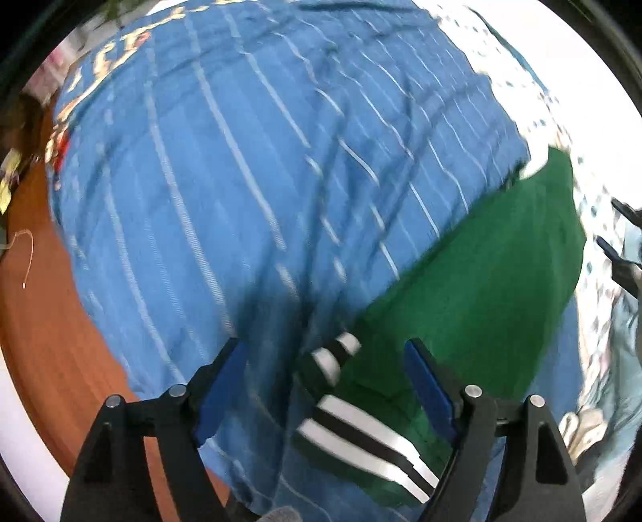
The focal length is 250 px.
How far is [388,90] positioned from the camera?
0.776 feet

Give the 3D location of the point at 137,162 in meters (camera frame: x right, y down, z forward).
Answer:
(-0.174, -0.118, 0.164)

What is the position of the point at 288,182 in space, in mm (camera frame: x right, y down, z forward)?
(-26, -86, 193)

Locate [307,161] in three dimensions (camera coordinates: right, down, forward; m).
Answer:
(-0.011, -0.110, 0.199)

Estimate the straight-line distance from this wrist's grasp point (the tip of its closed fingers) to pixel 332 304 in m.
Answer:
0.07

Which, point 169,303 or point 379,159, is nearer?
point 169,303

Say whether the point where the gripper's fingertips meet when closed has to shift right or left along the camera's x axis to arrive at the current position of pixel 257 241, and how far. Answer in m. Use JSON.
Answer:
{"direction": "left", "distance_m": 0.048}

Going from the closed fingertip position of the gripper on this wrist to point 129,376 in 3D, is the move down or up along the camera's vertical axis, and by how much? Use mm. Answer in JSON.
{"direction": "down", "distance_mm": 42}

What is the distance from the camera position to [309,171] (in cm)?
19.8

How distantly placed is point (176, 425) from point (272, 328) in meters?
0.12

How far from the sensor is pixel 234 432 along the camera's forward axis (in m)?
0.17

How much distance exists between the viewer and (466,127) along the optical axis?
0.27 m

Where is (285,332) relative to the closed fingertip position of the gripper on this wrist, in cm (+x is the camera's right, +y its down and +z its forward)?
(-2.6, 0.0, 5.1)

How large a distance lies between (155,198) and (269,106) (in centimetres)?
14.3

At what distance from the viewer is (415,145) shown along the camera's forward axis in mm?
233

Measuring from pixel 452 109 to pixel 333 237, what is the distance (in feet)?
1.01

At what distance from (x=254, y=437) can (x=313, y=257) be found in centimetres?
15.6

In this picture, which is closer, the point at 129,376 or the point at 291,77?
the point at 129,376

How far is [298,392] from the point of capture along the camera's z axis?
0.17 m

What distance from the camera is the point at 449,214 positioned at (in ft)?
0.77

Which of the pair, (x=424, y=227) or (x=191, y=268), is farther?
(x=424, y=227)

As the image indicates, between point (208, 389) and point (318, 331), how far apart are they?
11.9 centimetres

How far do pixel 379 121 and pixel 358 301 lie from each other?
0.20 m

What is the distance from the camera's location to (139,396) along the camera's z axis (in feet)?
0.50

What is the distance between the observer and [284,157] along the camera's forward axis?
19.5cm
